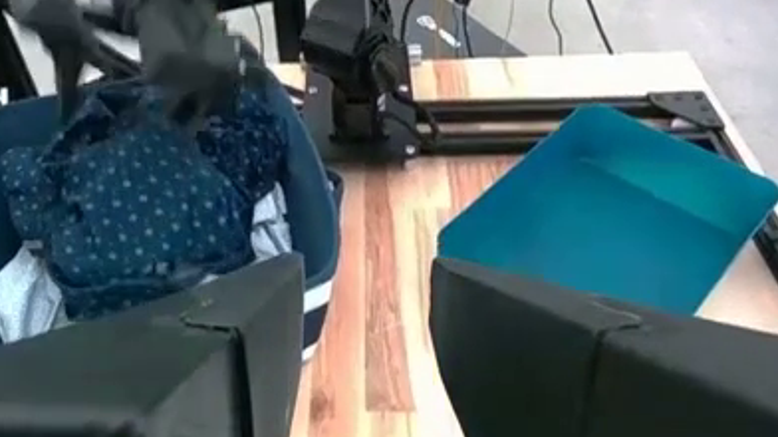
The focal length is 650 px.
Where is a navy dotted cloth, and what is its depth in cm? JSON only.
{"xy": [131, 197], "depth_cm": 45.4}
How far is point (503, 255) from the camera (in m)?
0.602
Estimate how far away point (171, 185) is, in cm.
45.7
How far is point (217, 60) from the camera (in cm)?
41.1
